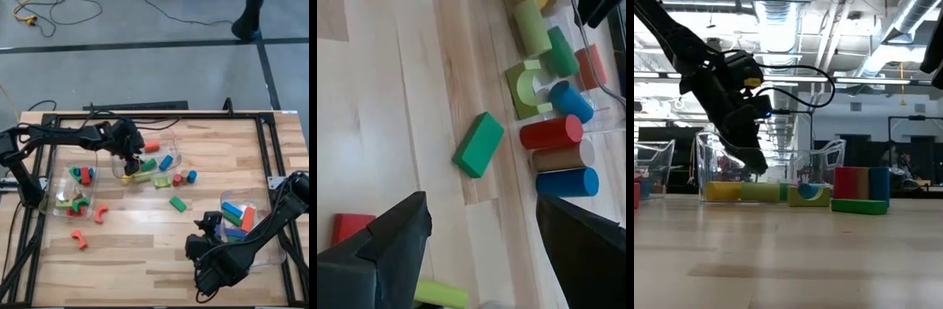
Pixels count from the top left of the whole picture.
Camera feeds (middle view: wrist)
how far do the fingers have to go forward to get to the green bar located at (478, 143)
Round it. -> I'd say 15 centimeters.
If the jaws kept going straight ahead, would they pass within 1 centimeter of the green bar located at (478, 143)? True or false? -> false
